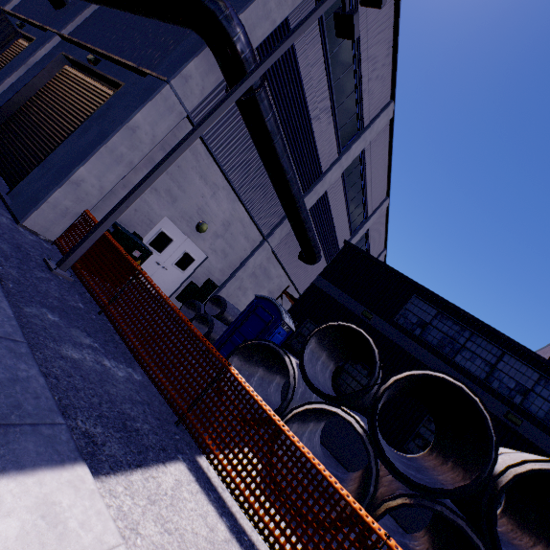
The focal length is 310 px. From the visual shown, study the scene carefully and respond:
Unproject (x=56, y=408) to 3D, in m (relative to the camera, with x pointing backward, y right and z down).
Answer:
(-3.08, -2.22, 1.36)

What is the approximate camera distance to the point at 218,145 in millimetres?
10246

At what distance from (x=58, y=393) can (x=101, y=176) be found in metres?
6.25

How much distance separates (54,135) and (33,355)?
9116 millimetres

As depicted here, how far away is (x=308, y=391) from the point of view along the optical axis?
8.47 metres

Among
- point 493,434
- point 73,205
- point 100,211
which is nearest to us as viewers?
point 493,434

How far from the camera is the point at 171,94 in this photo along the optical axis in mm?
8097

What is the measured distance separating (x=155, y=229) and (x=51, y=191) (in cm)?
332

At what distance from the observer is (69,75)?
11.2 metres

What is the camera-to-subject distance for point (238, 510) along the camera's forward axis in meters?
4.22

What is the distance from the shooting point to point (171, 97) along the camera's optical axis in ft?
26.7

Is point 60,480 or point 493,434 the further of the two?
point 493,434

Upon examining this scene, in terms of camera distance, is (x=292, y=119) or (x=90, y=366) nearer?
(x=90, y=366)

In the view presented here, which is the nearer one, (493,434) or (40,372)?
(40,372)

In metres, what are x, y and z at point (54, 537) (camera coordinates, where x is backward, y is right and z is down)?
(-2.08, -1.52, 1.81)

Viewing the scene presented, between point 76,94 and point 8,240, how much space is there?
704 centimetres

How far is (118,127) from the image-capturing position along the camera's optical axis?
25.2 feet

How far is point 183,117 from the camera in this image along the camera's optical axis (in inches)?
341

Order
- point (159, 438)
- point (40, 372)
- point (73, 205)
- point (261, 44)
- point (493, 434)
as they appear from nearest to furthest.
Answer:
1. point (40, 372)
2. point (159, 438)
3. point (493, 434)
4. point (73, 205)
5. point (261, 44)

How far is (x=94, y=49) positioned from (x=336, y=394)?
15068 millimetres

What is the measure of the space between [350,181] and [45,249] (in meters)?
15.6

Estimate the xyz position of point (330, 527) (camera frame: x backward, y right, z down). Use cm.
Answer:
(-380, 69, 316)

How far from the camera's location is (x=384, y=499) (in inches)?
203
